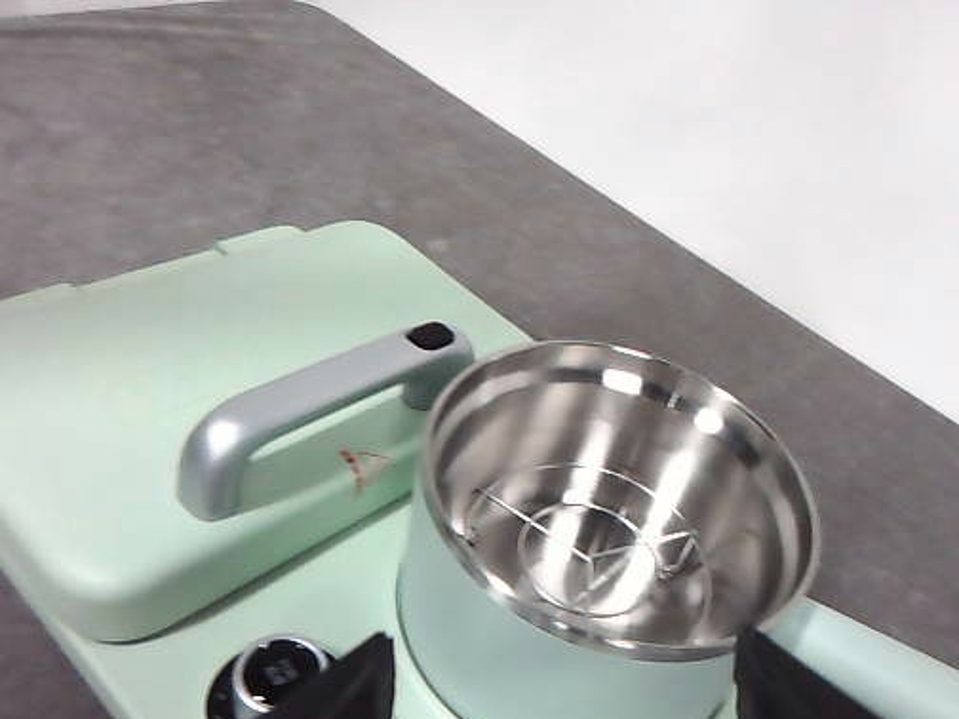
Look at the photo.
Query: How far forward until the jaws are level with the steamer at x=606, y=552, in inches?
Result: 9.1 in
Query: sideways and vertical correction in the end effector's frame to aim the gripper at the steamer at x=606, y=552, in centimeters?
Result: right: 1.8 cm; down: 10.5 cm
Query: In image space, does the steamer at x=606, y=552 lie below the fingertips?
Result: no
